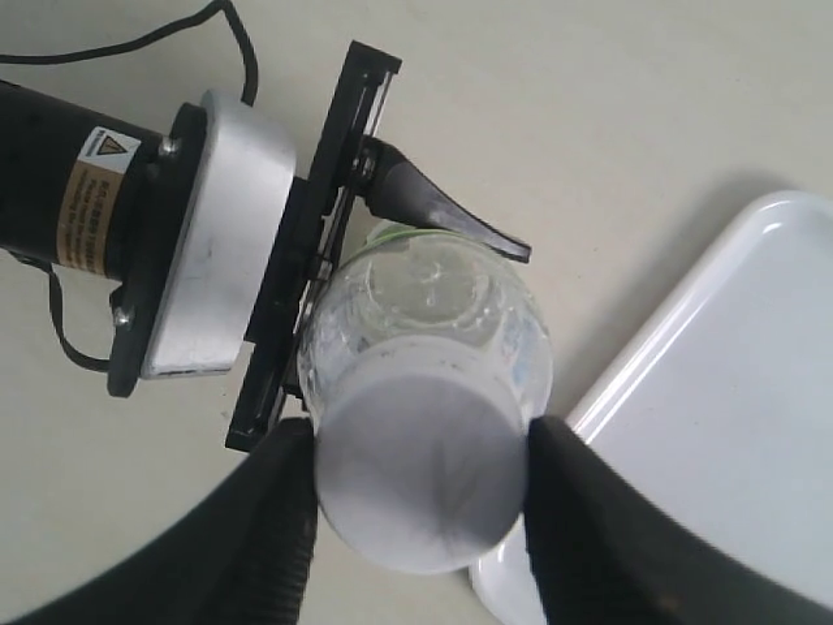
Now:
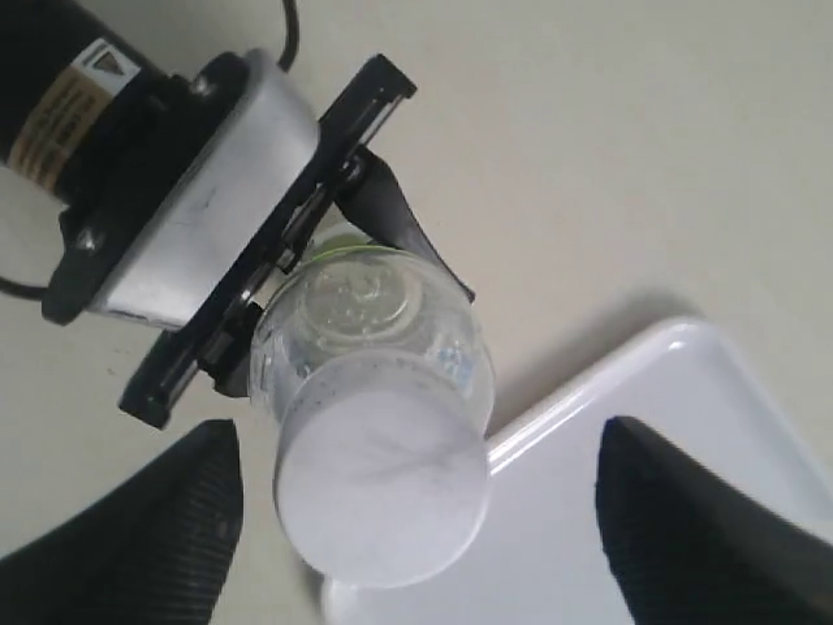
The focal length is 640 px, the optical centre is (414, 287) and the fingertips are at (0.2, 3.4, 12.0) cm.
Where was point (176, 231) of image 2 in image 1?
[192, 286]
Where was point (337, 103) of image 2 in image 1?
[334, 102]
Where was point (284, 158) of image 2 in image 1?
[266, 186]
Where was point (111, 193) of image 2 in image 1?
[132, 266]
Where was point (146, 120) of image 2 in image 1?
[147, 189]
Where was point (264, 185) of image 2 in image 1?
[256, 217]
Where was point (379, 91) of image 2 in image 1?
[364, 78]
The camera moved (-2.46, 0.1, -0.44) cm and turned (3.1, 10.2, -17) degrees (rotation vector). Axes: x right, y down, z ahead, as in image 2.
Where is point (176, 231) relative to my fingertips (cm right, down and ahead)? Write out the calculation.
Same point in image 1: (192, 286)
Lens distortion: small
With the camera's turn undone = (192, 286) rotated by (-3.1, -10.2, 17) degrees = (62, 234)
Disparity in x = 62 − 176 = -114 px
Pixels from centre = 62 − 414 = -352 px
Depth = (focal length × move right − pixels from centre × move ahead) ÷ disparity = (640 × (-2.46) − (-352) × (-0.44)) ÷ (-114) = (-1574.4 − 154.88) ÷ (-114) = -1729.28 ÷ (-114) = 15.2 cm
Right of the camera = (x − centre x) × depth ÷ focal length = (176 − 414) × 15.2 ÷ 640 = -5.7 cm
Down from the camera = (y − centre y) × depth ÷ focal length = (231 − 287) × 15.2 ÷ 640 = -1.3 cm
Offset = (right, down, depth) − fingertips = (-5.7, -1.3, 15.2) − (0.2, 3.4, 12.0) = (-5.9, -4.7, 3.2) cm
Between the fingers? no
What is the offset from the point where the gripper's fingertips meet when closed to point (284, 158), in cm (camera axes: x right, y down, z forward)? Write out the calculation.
Same point in image 1: (266, 186)
Lens distortion: small
With the camera's turn undone = (266, 186) rotated by (-3.1, -10.2, 17) degrees = (177, 158)
Disparity in x = 177 − 284 = -107 px
Pixels from centre = 177 − 414 = -237 px
Depth = (focal length × move right − pixels from centre × move ahead) ÷ disparity = (640 × (-2.46) − (-237) × (-0.44)) ÷ (-107) = (-1574.4 − 104.28) ÷ (-107) = -1678.68 ÷ (-107) = 15.7 cm
Right of the camera = (x − centre x) × depth ÷ focal length = (284 − 414) × 15.7 ÷ 640 = -3.2 cm
Down from the camera = (y − centre y) × depth ÷ focal length = (158 − 287) × 15.7 ÷ 640 = -3.2 cm
Offset = (right, down, depth) − fingertips = (-3.2, -3.2, 15.7) − (0.2, 3.4, 12.0) = (-3.4, -6.6, 3.7) cm
Between the fingers? no
